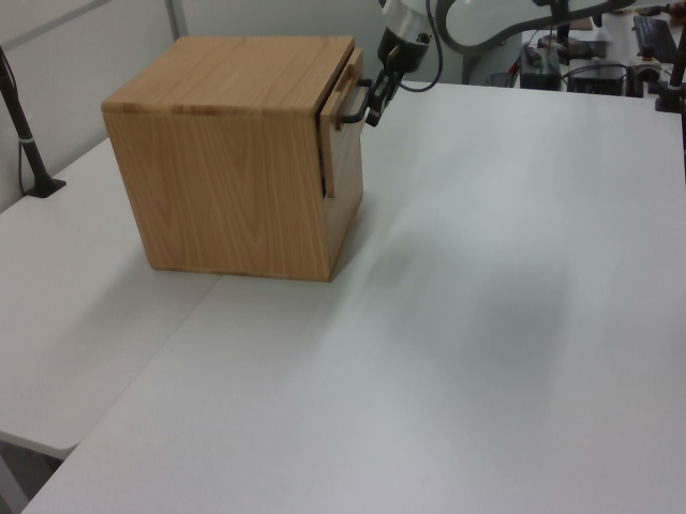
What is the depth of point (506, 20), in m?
0.859
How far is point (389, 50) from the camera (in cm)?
103.5
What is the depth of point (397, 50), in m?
1.028
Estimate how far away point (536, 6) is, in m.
0.841
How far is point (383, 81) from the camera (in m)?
1.065
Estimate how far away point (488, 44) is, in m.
0.888
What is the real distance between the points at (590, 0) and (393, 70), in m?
0.324
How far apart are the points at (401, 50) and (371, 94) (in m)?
0.084
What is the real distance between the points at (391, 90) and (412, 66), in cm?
6.0
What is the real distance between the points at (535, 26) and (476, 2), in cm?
8.4
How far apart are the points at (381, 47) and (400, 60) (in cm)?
4.1
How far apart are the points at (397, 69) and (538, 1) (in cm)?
26.8
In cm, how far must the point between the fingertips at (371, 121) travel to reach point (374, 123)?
1.0
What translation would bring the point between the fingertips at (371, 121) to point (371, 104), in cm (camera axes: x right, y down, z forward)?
-0.2, -1.8, -5.6
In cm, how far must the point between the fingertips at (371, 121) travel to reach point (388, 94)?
7.2
